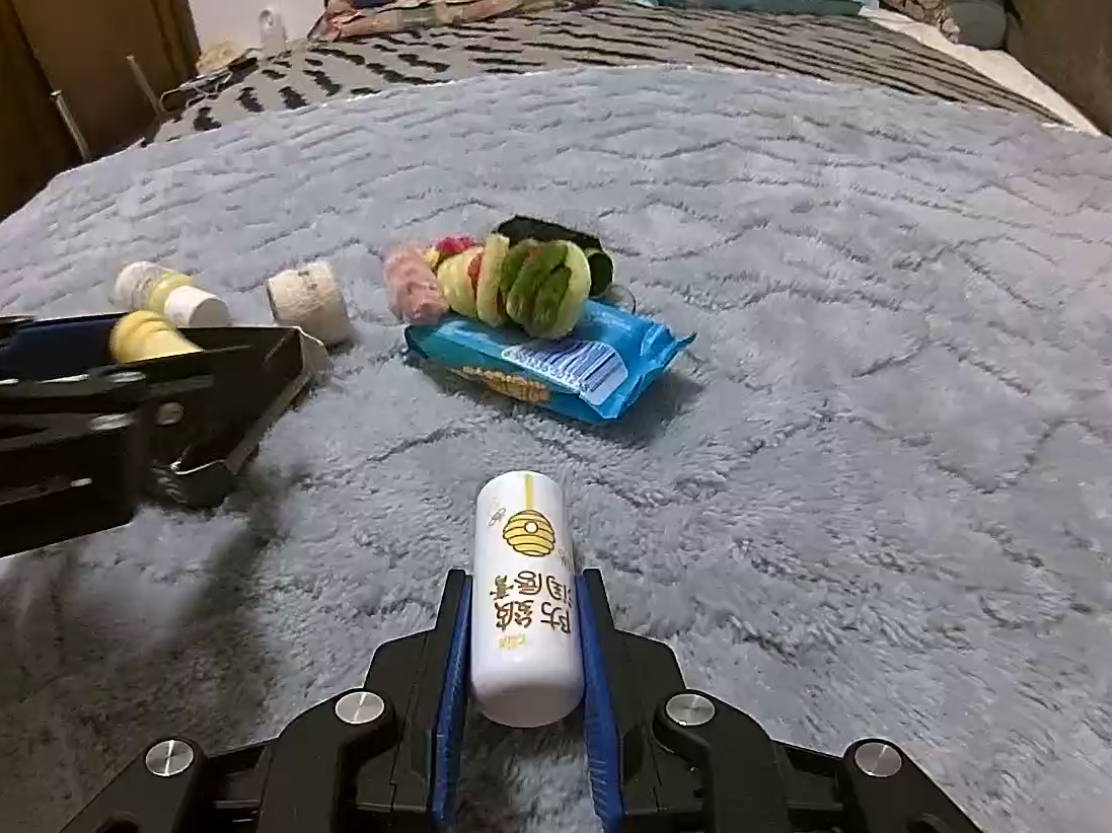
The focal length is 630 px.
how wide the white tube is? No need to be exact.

2 cm

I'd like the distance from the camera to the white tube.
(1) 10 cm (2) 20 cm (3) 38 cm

1

